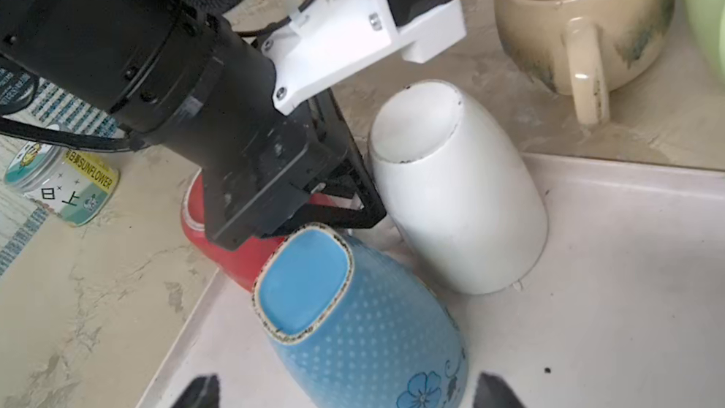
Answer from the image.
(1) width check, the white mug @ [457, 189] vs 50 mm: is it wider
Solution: yes
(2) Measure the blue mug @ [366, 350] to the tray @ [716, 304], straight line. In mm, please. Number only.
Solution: 165
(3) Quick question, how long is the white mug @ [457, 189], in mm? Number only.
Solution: 121
